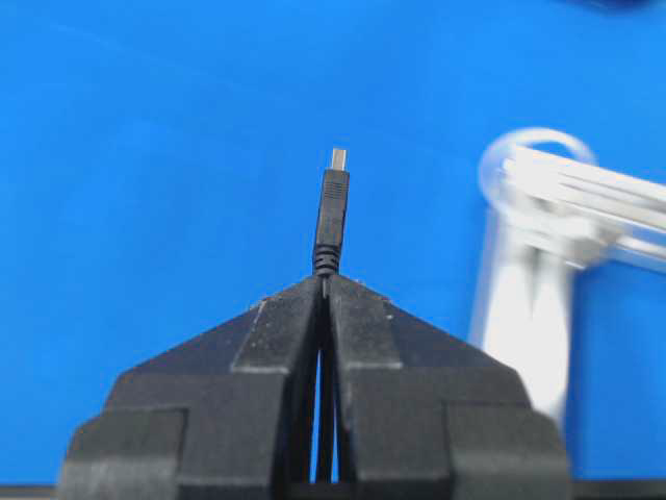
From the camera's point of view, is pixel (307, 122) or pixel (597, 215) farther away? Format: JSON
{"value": "pixel (307, 122)"}
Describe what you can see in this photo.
A dark two-fingered gripper reaches up from the bottom of the view, with a black cable connector with a metal tip at the end of its fingers. On the right is a blurry white and clear object with long arms meeting at a round joint. The background is bright blue.
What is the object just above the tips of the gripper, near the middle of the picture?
It is a black cable connector with a metal tip, which looks like a small USB plug.
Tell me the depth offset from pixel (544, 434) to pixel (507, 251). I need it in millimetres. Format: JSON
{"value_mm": 217}
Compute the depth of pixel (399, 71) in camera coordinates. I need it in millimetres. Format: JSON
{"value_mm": 387}
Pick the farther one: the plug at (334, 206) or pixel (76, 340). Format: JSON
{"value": "pixel (76, 340)"}
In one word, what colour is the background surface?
Blue
